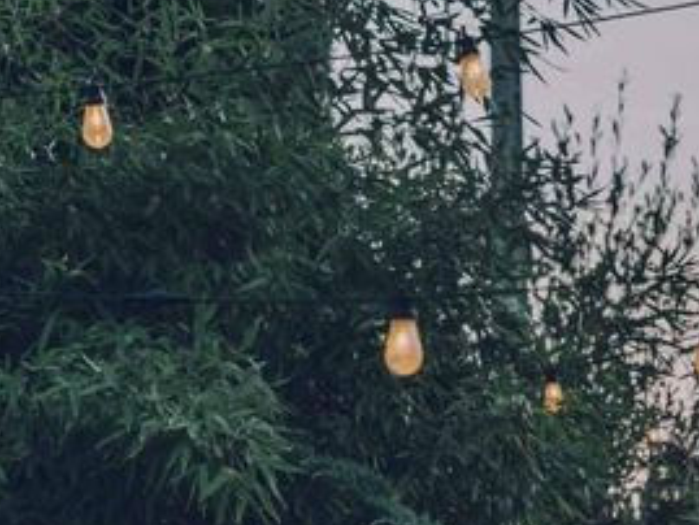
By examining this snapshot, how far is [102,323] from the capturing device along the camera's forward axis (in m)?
9.69

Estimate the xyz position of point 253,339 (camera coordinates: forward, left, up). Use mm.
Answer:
(9466, 381, -303)

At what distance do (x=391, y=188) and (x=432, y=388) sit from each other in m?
0.87

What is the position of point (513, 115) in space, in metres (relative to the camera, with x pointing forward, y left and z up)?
(10.66, -0.73, 0.66)

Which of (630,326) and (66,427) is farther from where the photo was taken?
(630,326)

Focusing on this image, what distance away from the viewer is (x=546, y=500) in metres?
10.8

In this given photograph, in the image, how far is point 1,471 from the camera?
912 cm

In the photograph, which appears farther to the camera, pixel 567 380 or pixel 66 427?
pixel 567 380

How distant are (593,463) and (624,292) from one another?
2.84 ft

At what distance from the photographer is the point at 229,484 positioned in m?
8.98

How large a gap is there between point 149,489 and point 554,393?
72.6 inches

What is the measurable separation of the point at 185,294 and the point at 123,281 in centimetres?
65

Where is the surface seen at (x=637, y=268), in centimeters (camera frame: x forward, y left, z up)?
(1130, -136, -3)

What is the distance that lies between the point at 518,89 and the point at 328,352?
163cm

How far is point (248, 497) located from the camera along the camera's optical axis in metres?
8.78

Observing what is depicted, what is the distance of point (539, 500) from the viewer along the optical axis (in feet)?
34.7

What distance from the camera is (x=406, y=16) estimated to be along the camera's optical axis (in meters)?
10.4

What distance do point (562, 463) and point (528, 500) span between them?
14.8 inches

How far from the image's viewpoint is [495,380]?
33.4 ft

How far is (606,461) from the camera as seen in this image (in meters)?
11.2
